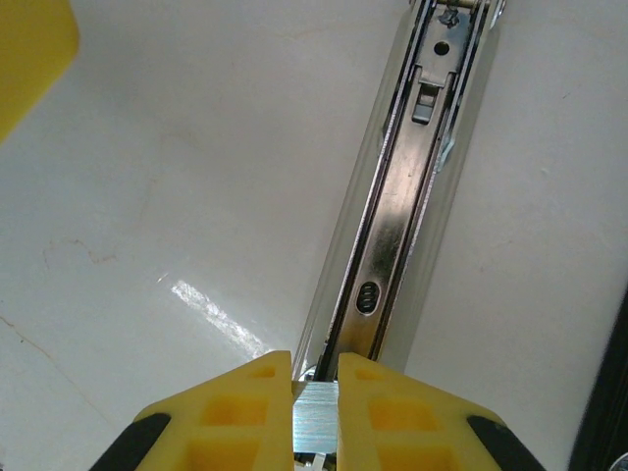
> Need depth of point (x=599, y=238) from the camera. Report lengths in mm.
116
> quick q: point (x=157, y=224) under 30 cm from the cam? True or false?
True
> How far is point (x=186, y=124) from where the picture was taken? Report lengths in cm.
14.8
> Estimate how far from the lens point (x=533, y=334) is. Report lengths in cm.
11.9
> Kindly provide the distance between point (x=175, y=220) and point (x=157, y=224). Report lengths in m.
0.008
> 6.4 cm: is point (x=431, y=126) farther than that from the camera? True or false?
True
